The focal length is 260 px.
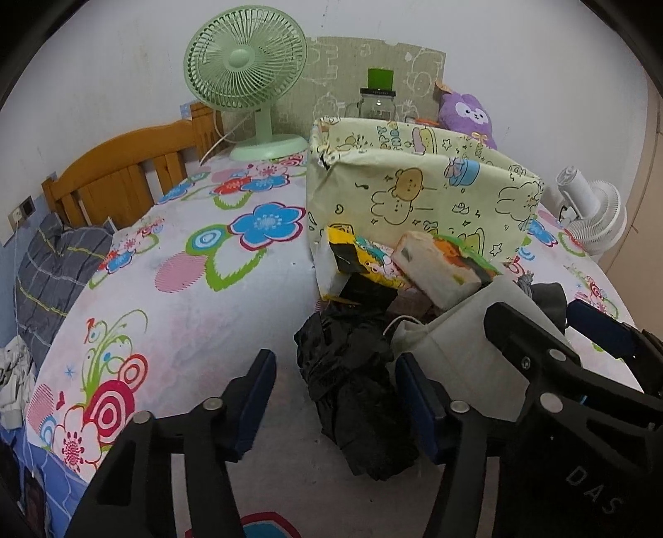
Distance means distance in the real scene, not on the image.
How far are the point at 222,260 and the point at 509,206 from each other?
0.832ft

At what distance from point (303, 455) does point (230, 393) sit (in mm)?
60

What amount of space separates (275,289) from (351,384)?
0.359 feet

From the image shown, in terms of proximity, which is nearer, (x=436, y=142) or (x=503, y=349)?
(x=503, y=349)

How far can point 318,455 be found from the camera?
0.360 ft

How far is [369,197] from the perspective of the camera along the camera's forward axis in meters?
0.156

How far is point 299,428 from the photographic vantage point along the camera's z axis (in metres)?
0.120

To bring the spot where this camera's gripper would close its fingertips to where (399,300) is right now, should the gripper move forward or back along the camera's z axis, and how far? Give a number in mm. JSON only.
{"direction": "forward", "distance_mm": 20}

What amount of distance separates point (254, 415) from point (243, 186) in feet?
1.116

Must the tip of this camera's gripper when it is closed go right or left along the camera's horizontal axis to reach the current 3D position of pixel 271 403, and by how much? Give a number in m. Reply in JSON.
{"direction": "left", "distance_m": 0.035}

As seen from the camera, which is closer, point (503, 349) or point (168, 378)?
point (503, 349)

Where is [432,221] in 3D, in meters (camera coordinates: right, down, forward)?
(0.072, -0.050, 0.173)

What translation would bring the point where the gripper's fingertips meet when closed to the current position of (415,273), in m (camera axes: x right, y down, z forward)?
(0.049, -0.044, 0.018)

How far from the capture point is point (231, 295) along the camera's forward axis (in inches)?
7.36

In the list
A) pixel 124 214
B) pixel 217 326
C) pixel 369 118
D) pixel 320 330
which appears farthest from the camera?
pixel 124 214

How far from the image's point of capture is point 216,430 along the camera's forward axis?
63 millimetres

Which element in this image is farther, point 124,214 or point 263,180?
point 124,214

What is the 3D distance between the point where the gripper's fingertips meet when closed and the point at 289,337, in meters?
0.042

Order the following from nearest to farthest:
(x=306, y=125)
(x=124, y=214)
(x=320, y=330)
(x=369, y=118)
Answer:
1. (x=320, y=330)
2. (x=369, y=118)
3. (x=306, y=125)
4. (x=124, y=214)

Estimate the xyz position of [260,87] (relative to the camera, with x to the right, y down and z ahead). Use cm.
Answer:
(-12.3, -33.6, 31.2)

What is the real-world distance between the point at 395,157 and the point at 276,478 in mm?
189

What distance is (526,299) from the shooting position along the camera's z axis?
0.354ft

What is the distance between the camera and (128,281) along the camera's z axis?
0.196 metres

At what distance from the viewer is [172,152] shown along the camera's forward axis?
1.706ft

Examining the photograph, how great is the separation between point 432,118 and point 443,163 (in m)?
0.549

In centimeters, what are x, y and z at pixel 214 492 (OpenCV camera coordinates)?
(-2.7, 4.7, 4.0)

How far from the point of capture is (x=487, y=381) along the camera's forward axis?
9.6cm
